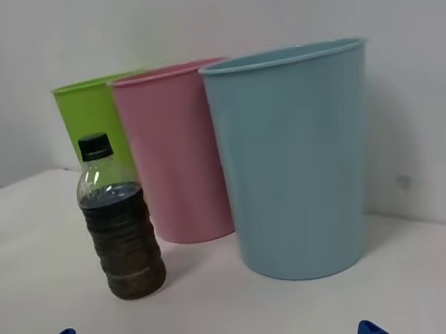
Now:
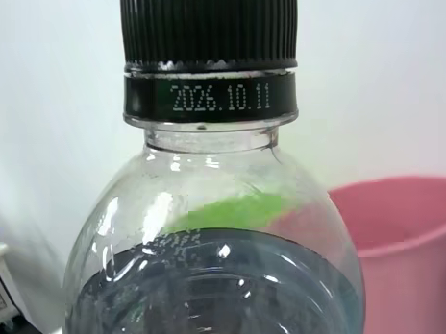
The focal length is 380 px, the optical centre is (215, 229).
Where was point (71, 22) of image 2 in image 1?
out of view
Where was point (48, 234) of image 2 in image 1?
out of view
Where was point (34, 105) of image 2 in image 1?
out of view
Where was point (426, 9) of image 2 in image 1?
out of view
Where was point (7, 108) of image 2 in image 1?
out of view
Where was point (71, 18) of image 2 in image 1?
out of view
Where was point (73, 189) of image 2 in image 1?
out of view
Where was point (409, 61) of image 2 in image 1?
out of view
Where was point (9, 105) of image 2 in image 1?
out of view
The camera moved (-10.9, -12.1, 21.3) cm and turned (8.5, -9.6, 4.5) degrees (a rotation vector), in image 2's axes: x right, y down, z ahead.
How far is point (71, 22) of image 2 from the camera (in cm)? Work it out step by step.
Match in image 1: out of view, so can't triangulate
Depth by eye ≈ 66.3 cm
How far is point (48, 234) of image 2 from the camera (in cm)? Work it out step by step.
Match in image 1: out of view, so can't triangulate
Depth by eye ≈ 129.9 cm
